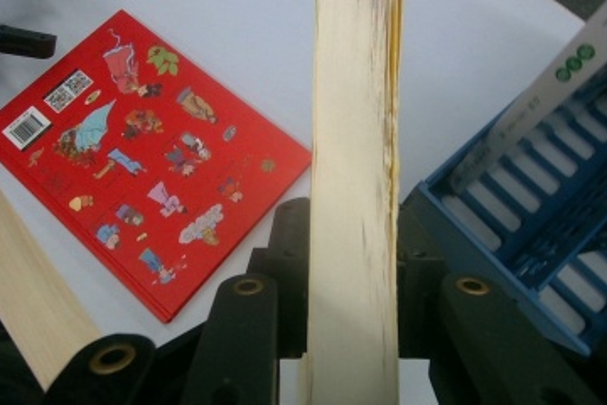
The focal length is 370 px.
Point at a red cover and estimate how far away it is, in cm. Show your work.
Location: (159, 166)
Edge pixels: (69, 229), (213, 79)
Apparent size = √((213 - 69)² + (229 - 79)²) = 208 px
Physical size ≈ 17.2 cm
Distance from the camera = focal length × physical size / apparent size = 370 × 17.2 / 208 = 30.6 cm
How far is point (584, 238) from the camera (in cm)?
20.2
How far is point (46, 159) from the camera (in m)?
0.308
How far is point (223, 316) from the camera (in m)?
0.063
